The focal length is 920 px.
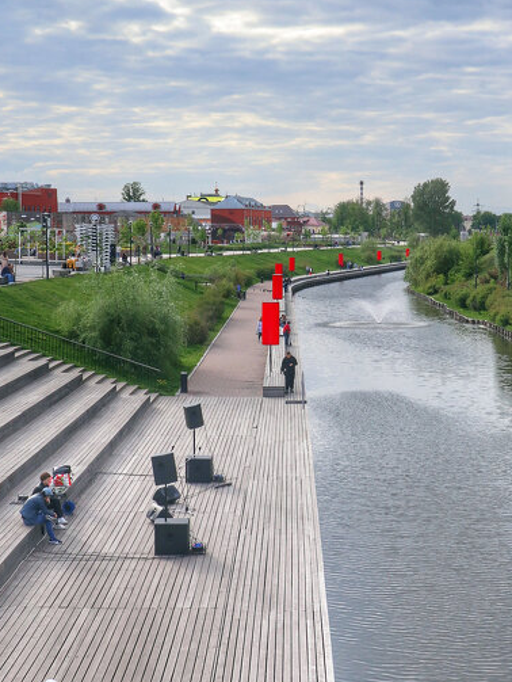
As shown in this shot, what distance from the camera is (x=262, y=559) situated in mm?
17716

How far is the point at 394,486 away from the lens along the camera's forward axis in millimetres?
24953

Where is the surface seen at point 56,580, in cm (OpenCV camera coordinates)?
(-357, 429, 1670)

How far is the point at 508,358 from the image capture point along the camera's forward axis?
50.3 metres

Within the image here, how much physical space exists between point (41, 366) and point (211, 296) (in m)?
36.3

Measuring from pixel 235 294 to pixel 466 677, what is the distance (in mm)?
63176

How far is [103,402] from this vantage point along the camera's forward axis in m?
30.6

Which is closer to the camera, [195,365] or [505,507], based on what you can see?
[505,507]

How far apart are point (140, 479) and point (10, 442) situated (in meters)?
3.31

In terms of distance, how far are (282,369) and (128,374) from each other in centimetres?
603

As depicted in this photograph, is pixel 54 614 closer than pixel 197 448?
Yes

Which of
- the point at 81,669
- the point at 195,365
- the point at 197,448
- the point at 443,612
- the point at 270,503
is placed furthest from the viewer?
the point at 195,365

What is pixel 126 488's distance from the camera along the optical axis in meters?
22.3

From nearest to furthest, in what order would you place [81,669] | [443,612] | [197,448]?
[81,669], [443,612], [197,448]

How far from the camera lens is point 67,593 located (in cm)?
1619

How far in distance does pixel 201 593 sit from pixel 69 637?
2.61 metres

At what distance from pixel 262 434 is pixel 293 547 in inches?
416

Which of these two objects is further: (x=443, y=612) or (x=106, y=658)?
(x=443, y=612)

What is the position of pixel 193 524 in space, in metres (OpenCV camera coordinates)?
(-1.35, 3.94, 19.97)

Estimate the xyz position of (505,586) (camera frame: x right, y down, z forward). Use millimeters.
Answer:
(4921, 4827, 18045)

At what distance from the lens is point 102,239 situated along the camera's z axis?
162ft

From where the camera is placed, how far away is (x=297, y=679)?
13.1 metres

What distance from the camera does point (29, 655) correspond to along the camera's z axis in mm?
13831
